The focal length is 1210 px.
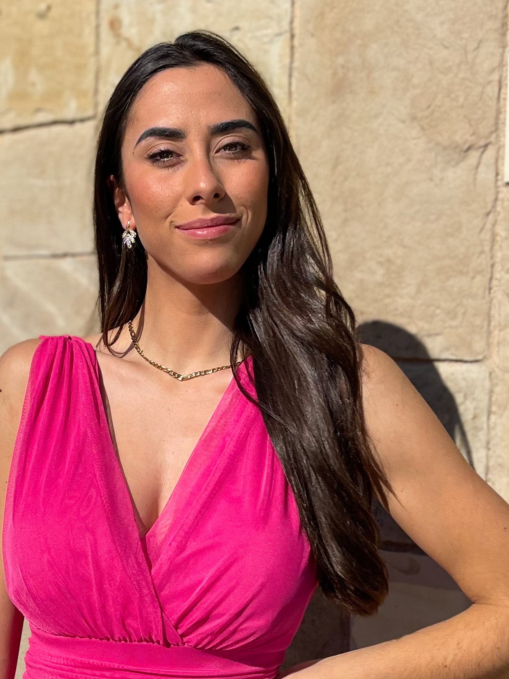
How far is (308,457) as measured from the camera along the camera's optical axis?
1493 millimetres

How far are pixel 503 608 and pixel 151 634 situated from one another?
0.43 m

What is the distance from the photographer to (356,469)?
4.97ft

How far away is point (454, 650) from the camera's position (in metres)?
1.46

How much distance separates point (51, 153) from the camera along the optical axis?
2380 millimetres

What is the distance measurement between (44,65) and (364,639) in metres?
1.27

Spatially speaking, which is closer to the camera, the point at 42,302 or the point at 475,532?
the point at 475,532

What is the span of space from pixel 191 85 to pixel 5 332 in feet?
3.38

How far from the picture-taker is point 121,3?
226 cm

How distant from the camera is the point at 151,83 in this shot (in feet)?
5.21

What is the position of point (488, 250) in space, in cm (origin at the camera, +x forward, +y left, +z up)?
(178, -33, 13)

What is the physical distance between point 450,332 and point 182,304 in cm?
42

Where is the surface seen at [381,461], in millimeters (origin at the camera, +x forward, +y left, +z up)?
(1539, -159, -155)

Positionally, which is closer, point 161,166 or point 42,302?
point 161,166

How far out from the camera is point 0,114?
2.48 meters

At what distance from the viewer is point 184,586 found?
57.4 inches

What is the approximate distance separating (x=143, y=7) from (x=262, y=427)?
1.01 m

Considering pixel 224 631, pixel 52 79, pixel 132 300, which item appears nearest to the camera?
pixel 224 631

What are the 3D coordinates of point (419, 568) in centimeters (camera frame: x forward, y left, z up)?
(184, -25, -35)

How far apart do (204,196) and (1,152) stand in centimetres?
109

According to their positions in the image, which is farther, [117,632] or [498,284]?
[498,284]

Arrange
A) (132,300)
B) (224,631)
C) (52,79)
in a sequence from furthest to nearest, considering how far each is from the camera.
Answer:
1. (52,79)
2. (132,300)
3. (224,631)

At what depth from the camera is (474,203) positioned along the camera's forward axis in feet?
5.89
